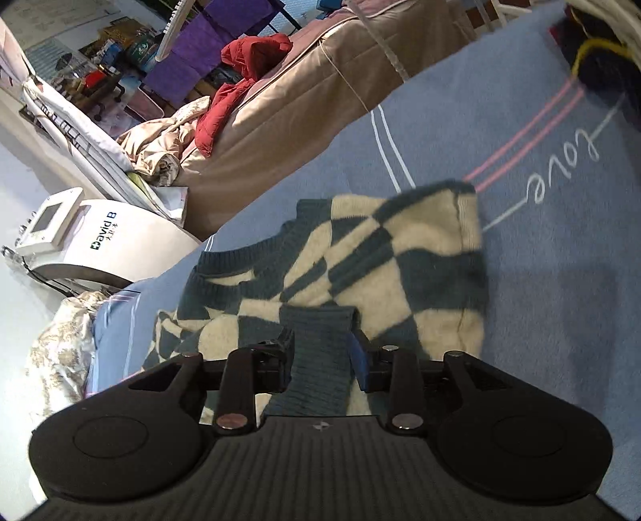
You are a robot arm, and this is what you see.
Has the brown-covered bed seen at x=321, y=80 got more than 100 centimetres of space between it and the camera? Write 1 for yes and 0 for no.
0

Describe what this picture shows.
A black two-fingered gripper is over a checkered knit garment on a blue striped bedsheet, with a white machine to the left and a brown-covered bed with a red garment on it behind.

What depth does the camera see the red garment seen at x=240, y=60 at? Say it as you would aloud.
eighty-eight centimetres

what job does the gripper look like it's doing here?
folding a garment

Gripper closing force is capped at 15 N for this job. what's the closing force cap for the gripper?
15 N

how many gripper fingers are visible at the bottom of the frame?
two

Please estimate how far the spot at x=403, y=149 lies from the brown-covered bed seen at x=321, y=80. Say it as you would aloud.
seventy-five centimetres

